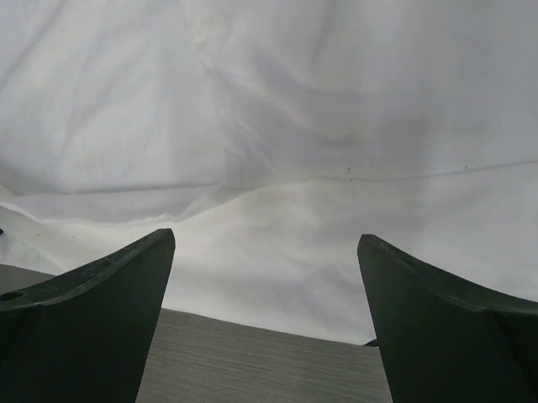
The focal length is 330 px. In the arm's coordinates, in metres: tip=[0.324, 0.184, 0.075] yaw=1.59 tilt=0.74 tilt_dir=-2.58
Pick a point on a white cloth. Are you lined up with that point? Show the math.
White cloth: at (382, 117)
Spot straight below the gripper: (306, 208)
Offset right in the image ≈ 0.039 m
Offset up in the image ≈ 0.054 m
Image right, in the arm's axes = (cos(yaw), sin(yaw)) = (cos(1.59), sin(1.59)) = (-0.019, 1.000)
Image up, in the arm's axes = (-sin(yaw), cos(yaw)) = (-1.000, -0.019)
Move = offset right · image right + offset up · image up = 0.039 · (-0.019, 1.000) + 0.054 · (-1.000, -0.019) = (-0.055, 0.038) m
Target = tip + move = (0.324, 0.184) + (-0.055, 0.038) = (0.269, 0.222) m
Length of the move = √((-0.055)² + 0.038²) = 0.067 m
Lined up (within 0.02 m)? 0.067 ≥ 0.02, so no
